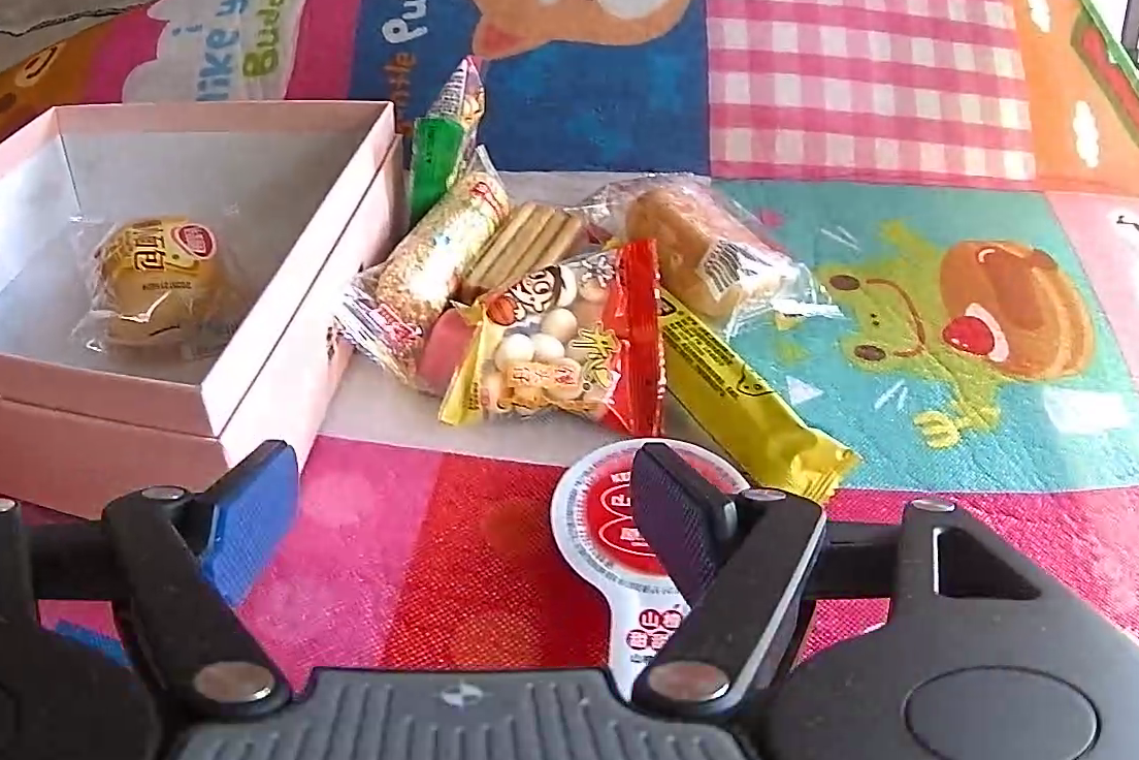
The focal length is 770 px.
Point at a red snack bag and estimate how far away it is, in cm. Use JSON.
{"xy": [568, 338], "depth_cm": 26.6}
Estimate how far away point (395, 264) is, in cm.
29.3
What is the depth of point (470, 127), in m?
0.345
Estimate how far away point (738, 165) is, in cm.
38.0
